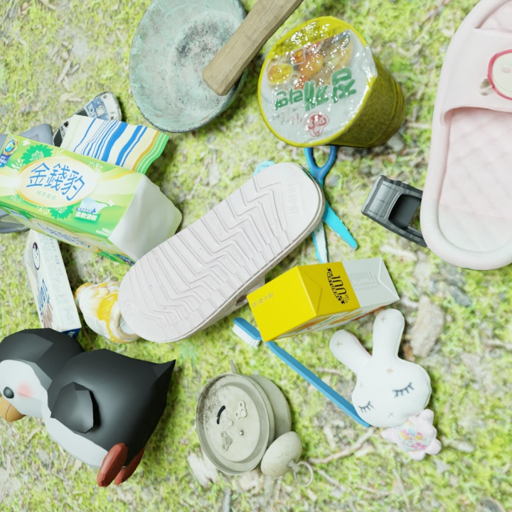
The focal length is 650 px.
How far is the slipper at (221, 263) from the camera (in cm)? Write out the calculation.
Edges: (126, 325), (320, 187)
Actual size across the view ≈ 23.3 cm
Size in the image = sqrt((320 - 126)^2 + (325 - 187)^2) = 238 px
Depth = focal length * actual size / size in the image = 650 * 23.3 / 238 = 63.6 cm
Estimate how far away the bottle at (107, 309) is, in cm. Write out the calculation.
Edges: (94, 283), (116, 342)
Actual size across the view ≈ 7.1 cm
Size in the image = sqrt((116 - 94)^2 + (342 - 283)^2) = 63 px
Depth = focal length * actual size / size in the image = 650 * 7.1 / 63 = 73.3 cm
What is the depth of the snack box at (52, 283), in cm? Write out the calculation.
Edges: (34, 230), (63, 332)
Actual size across the view ≈ 12.7 cm
Size in the image = sqrt((63 - 34)^2 + (332 - 230)^2) = 106 px
Depth = focal length * actual size / size in the image = 650 * 12.7 / 106 = 77.9 cm
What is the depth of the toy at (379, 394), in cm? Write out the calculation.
Edges: (378, 313), (437, 453)
Actual size across the view ≈ 12.8 cm
Size in the image = sqrt((437 - 378)^2 + (453 - 313)^2) = 152 px
Depth = focal length * actual size / size in the image = 650 * 12.8 / 152 = 54.7 cm
